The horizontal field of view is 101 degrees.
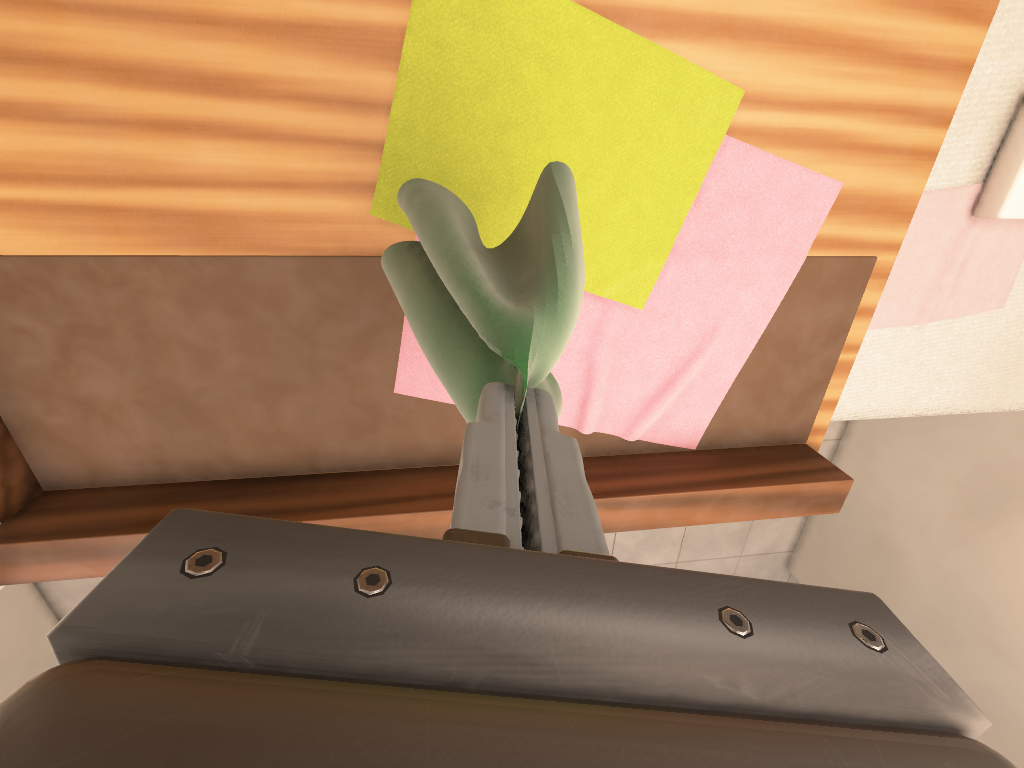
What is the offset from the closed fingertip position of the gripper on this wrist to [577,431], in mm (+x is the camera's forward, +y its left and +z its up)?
(436, -90, -57)

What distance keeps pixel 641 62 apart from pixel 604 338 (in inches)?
10.99

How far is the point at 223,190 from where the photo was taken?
41.2 cm

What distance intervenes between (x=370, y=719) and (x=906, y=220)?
72.8 centimetres

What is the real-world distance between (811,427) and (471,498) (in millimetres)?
721

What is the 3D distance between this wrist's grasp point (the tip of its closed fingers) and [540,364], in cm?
1.9

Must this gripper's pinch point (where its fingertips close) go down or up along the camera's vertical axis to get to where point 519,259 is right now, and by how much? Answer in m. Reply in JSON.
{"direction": "up", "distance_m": 0.079}

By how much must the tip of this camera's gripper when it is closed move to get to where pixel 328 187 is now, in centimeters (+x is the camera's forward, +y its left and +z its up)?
(27.0, 18.3, 20.5)

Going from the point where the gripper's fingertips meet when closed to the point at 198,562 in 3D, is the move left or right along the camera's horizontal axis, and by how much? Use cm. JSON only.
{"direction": "left", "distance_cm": 3.9}

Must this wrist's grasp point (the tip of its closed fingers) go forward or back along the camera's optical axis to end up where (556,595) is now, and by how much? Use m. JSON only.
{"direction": "back", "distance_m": 0.094}

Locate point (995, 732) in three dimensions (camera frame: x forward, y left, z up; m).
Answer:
(1.193, -1.357, -0.978)

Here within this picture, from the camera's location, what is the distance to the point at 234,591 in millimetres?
50

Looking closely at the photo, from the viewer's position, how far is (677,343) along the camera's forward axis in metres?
0.55

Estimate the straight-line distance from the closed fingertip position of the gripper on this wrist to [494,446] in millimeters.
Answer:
44

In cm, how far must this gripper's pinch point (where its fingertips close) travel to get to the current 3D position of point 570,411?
42.8

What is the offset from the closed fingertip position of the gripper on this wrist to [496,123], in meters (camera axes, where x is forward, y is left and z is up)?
(0.264, 0.016, 0.265)

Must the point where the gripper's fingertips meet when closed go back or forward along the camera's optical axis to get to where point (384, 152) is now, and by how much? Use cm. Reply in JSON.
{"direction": "forward", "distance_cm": 26.2}

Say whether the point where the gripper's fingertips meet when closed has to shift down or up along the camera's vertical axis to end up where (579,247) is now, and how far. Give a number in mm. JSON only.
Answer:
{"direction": "up", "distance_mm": 77}

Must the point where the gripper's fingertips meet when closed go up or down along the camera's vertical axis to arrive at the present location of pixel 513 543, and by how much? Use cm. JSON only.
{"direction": "down", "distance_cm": 2.2}

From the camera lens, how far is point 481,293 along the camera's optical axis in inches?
6.41
